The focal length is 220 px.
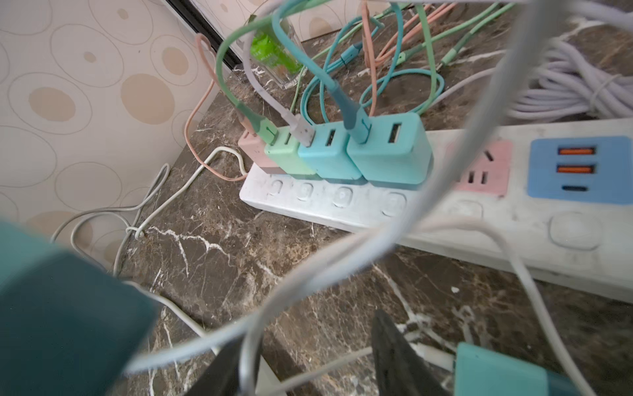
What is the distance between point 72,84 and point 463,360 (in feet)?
2.32

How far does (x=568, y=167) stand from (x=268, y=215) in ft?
0.80

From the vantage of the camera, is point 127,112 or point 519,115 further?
point 127,112

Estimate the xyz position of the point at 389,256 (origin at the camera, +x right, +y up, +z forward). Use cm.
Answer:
(5.7, -4.3, 17.1)

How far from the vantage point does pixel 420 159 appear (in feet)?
0.41

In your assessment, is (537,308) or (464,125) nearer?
(537,308)

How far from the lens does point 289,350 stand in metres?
0.18

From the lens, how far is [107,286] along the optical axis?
61 mm

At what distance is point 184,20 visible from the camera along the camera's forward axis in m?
0.54

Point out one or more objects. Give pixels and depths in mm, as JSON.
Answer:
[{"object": "loose teal cube-shaped plug", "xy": [497, 374], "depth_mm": 104}]

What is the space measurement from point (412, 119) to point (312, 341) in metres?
0.17

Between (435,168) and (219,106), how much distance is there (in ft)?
1.72

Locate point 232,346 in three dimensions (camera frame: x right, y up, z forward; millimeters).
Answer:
(-27, -45, 72)

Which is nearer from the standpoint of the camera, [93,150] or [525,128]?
[525,128]

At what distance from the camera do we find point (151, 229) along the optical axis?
44.7cm

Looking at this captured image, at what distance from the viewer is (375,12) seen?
1.141 feet

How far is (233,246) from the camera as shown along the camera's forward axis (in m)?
0.28

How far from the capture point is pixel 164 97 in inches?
21.63
